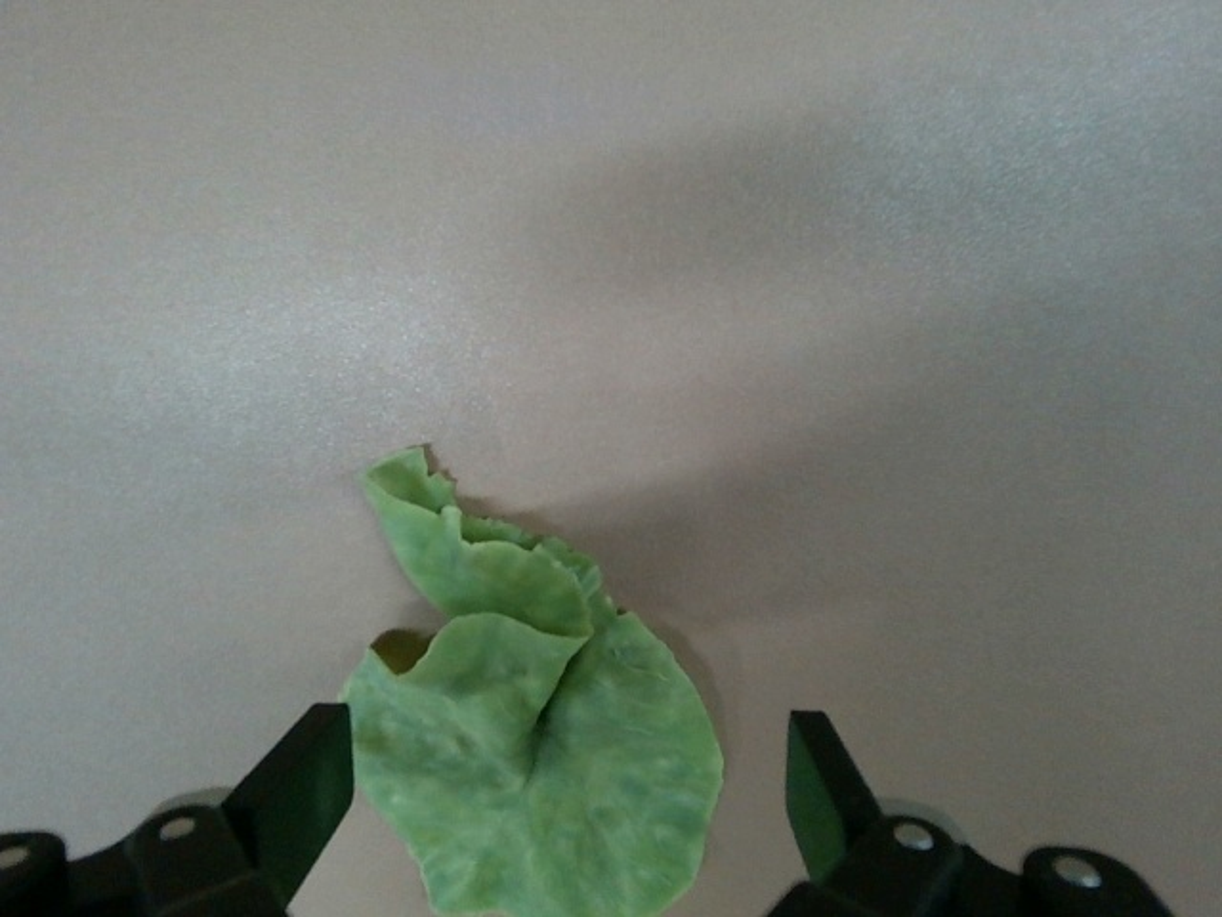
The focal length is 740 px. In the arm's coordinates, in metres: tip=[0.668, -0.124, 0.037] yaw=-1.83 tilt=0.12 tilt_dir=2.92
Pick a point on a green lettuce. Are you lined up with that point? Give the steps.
Green lettuce: pixel (537, 749)
Spot straight below the gripper: (577, 673)
Error right in the picture ≈ -0.012 m
Error up in the picture ≈ -0.023 m
Picture right, in the arm's axes = (cos(yaw), sin(yaw)) = (cos(-1.83), sin(-1.83)) = (-0.256, -0.967)
Picture up, in the arm's axes = (-sin(yaw), cos(yaw)) = (0.967, -0.256)
Move = error right * picture right + error up * picture up = -0.012 * (-0.256, -0.967) + (-0.023) * (0.967, -0.256) = (-0.019, 0.017) m
New position = tip + move = (0.668, -0.124) + (-0.019, 0.017) = (0.649, -0.107) m
Distance to move = sqrt((-0.019)^2 + 0.017^2) = 0.025 m
Lined up (within 0.02 m)? 0.025 >= 0.02, so no
